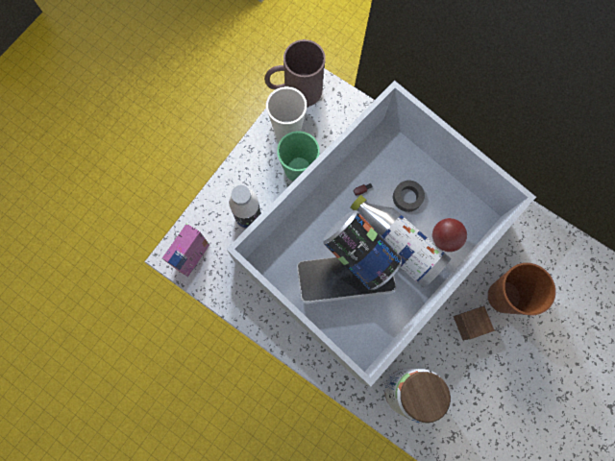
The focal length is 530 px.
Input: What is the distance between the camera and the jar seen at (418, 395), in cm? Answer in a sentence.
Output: It's 76.2cm away.
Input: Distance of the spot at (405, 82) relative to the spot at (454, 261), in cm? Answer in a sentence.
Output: My estimate is 67.4cm.
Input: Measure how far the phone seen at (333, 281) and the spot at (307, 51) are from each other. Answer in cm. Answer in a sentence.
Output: It's about 41.7cm.
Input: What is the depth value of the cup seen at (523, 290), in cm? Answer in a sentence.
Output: I'd say 92.1cm.
